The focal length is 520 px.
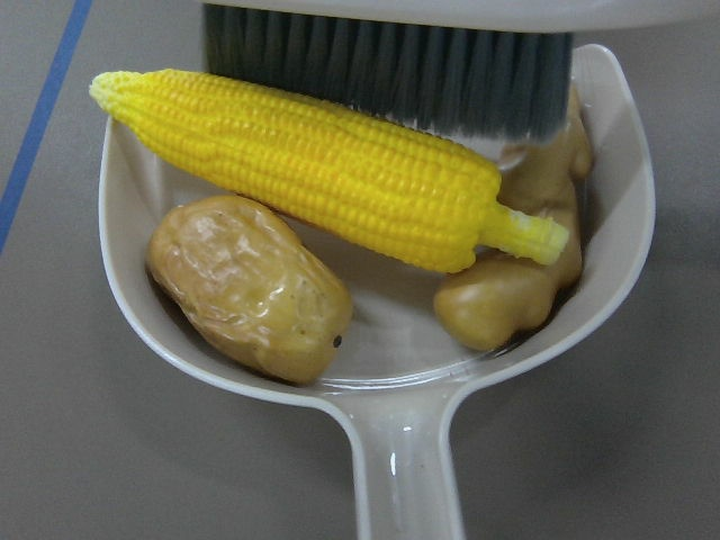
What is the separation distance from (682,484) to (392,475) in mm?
135

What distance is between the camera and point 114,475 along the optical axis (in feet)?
0.737

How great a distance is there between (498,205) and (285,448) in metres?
0.134

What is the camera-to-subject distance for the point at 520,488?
21.4 cm

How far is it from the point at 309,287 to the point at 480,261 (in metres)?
0.069

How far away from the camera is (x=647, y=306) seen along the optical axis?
0.231 m

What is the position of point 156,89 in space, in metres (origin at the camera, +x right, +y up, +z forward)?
(-0.085, 0.077, 0.219)

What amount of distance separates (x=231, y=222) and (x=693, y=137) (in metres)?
0.221

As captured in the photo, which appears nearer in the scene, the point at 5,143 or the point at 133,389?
the point at 133,389

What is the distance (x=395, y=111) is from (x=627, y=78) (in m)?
0.139

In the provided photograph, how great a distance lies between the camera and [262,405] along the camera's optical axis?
0.751 ft

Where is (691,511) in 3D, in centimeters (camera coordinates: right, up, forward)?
(13.2, -9.5, 20.8)

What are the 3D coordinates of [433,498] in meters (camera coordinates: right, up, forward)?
(0.021, -0.066, 0.152)

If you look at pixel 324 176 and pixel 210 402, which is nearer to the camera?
pixel 324 176

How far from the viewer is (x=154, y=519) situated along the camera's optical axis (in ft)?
0.718

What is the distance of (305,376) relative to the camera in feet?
0.631

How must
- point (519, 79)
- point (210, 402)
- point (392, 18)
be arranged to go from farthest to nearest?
point (210, 402) → point (519, 79) → point (392, 18)

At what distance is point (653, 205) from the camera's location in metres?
0.190

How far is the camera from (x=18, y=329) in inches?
9.69

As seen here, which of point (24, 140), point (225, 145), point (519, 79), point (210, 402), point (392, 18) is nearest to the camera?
point (392, 18)

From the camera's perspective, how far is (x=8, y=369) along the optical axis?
0.241 metres

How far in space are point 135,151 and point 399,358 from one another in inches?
6.01

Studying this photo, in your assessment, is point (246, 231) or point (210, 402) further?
point (210, 402)
